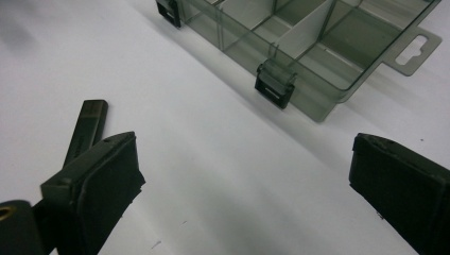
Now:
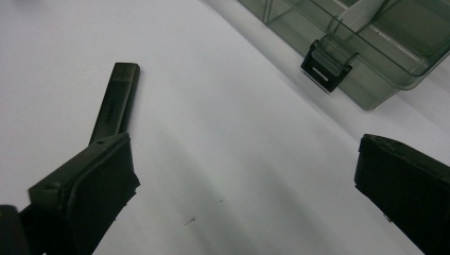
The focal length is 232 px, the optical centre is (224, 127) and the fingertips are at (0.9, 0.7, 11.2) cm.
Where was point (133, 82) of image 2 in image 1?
[100, 117]
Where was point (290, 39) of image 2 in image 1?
[245, 63]
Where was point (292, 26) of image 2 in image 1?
[247, 50]
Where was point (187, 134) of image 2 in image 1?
[152, 160]
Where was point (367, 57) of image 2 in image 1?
[304, 77]
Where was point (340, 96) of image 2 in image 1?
[293, 111]
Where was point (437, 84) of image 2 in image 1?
[377, 89]
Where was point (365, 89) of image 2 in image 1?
[315, 102]
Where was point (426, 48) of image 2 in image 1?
[368, 59]
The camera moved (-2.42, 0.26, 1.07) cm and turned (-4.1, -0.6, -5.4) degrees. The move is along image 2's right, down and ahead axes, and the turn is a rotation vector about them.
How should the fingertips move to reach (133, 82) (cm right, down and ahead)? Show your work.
Match in image 1: (100, 117)
Lens distortion: small
With the camera's turn undone = (100, 117) rotated by (4.1, 0.6, 5.4) degrees = (104, 89)
Parallax in x = 104 - 133 = -29 px
Pixels from centre = 104 - 224 = -120 px
Depth = (focal length * move right - pixels from centre * move ahead) / parallax = (232 * (-2.42) - (-120) * 1.07) / (-29) = (-561.44 - (-128.4)) / (-29) = -433.04 / (-29) = 14.9 cm
Right of the camera = (x - centre x) * depth / focal length = (133 - 224) * 14.9 / 232 = -5.8 cm
Down from the camera = (y - centre y) * depth / focal length = (82 - 127) * 14.9 / 232 = -2.9 cm
Offset = (right, down, depth) - fingertips = (-5.8, -2.9, 14.9) - (0.9, 0.7, 11.2) = (-6.7, -3.6, 3.7) cm
Would closing now pinch that exact spot? no
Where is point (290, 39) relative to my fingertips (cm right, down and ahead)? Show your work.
Match in image 1: (245, 63)
Lens distortion: small
With the camera's turn undone = (245, 63) rotated by (4.1, 0.6, 5.4) degrees = (255, 47)
Parallax in x = 255 - 290 = -35 px
Pixels from centre = 255 - 224 = 31 px
Depth = (focal length * move right - pixels from centre * move ahead) / parallax = (232 * (-2.42) - 31 * 1.07) / (-35) = (-561.44 - 33.17) / (-35) = -594.61 / (-35) = 17.0 cm
Right of the camera = (x - centre x) * depth / focal length = (290 - 224) * 17.0 / 232 = 4.8 cm
Down from the camera = (y - centre y) * depth / focal length = (39 - 127) * 17.0 / 232 = -6.4 cm
Offset = (right, down, depth) - fingertips = (4.8, -6.4, 17.0) - (0.9, 0.7, 11.2) = (3.9, -7.1, 5.8) cm
Would closing now pinch that exact spot? no
